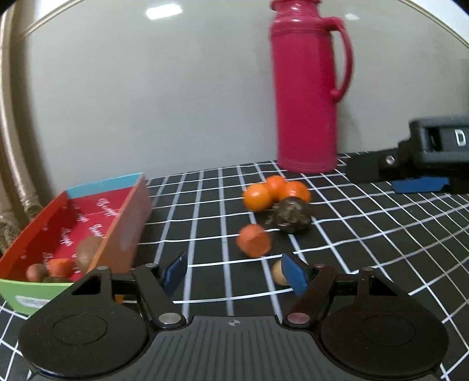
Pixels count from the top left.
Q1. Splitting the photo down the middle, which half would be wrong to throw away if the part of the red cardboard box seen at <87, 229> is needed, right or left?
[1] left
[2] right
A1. 1

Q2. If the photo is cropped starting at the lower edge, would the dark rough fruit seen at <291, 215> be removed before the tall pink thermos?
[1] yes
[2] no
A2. 1

